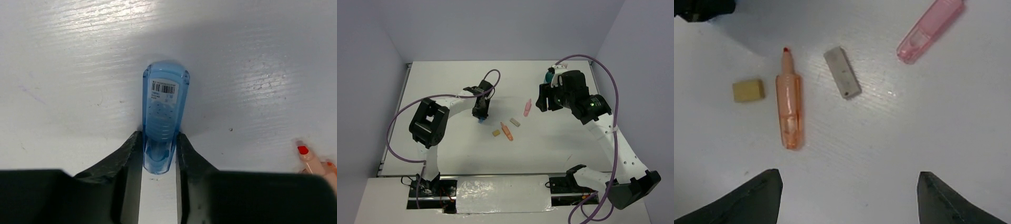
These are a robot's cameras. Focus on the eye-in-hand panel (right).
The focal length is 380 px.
What's the orange marker at pixel (x=790, y=101)'s width, in cm? Leave out the unit.
Answer: 2.7
What length does the orange marker at pixel (x=790, y=101) have, in cm? Leave out the unit.
Answer: 11.4
Based on this photo, what's the distance between the orange marker at pixel (x=790, y=101) and the grey block at pixel (x=842, y=71), in cm? Leave out the unit.
Answer: 6.6
Tell me the distance from the viewpoint to the pink marker at pixel (x=934, y=20). (Unit: cm) Leave out the unit.
Answer: 38.2
